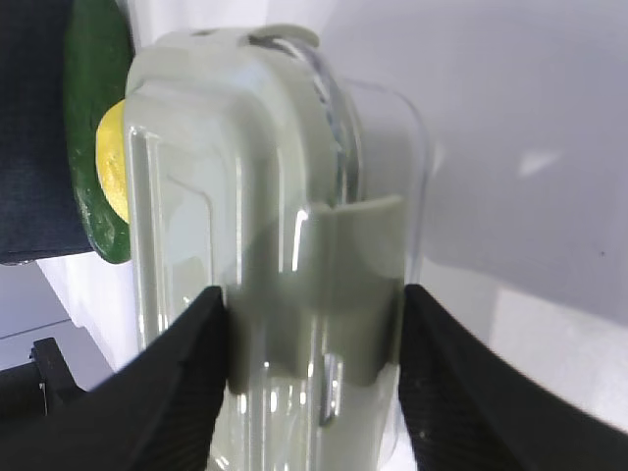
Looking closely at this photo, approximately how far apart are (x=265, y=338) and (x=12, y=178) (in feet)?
0.995

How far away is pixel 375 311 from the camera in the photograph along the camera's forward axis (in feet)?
0.336

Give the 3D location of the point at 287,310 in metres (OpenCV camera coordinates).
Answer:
(-0.006, 0.019, 0.099)

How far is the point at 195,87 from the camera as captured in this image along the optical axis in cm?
11.1

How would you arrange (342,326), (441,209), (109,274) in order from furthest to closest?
(109,274) > (441,209) > (342,326)

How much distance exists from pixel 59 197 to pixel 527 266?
329 millimetres

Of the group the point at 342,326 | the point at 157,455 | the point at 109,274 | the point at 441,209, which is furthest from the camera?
the point at 109,274

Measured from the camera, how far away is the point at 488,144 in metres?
0.123

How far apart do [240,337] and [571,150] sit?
85mm

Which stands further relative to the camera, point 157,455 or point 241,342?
point 241,342

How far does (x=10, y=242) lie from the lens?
1.161 feet

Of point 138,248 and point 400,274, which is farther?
point 138,248

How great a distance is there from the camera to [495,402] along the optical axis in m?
0.072

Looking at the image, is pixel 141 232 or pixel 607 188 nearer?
pixel 607 188

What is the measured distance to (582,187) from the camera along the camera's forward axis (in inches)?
4.22

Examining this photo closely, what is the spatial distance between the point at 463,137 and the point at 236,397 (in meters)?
0.088

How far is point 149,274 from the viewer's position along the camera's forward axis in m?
0.154

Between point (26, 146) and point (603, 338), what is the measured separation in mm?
344

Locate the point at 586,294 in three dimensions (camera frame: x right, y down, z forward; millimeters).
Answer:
(61, 17, 110)

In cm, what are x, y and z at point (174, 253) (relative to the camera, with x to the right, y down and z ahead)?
(-4.1, 1.0, 13.8)

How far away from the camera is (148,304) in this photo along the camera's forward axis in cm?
15.7

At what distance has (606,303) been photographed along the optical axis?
107 millimetres

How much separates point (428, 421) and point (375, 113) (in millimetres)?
91
